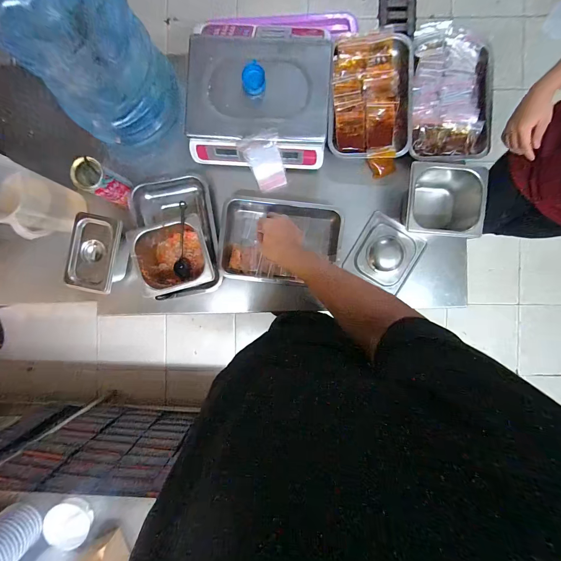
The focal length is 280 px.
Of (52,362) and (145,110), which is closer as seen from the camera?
(145,110)

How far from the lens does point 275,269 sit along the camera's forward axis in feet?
2.279

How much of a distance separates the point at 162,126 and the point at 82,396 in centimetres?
158.3

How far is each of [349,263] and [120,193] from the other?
1.960 ft

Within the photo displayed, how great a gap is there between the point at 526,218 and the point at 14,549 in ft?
6.156

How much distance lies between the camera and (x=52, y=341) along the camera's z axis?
1555 mm

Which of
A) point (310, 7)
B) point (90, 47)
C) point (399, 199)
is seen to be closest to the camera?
point (90, 47)

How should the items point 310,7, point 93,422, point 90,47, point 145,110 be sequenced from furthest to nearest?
point 310,7
point 93,422
point 145,110
point 90,47

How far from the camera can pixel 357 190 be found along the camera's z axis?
72.6 centimetres

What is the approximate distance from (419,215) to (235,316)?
3.661 ft

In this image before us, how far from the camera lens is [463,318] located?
1.904 meters

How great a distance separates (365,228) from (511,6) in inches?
77.59

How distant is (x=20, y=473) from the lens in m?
1.042

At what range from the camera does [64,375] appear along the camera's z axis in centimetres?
156.8

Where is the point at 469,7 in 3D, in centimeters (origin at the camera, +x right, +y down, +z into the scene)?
(111.5, -161.2, 165.7)

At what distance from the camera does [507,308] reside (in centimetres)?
163.6

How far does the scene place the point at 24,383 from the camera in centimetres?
149.1

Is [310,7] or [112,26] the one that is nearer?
[112,26]

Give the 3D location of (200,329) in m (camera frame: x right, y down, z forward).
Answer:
(-0.457, 0.282, 1.607)

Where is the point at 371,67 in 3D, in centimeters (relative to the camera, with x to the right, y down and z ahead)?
(22.5, -52.9, 69.7)

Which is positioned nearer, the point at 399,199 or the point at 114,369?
the point at 399,199

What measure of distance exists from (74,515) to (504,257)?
216.6cm

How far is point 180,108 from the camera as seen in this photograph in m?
0.692
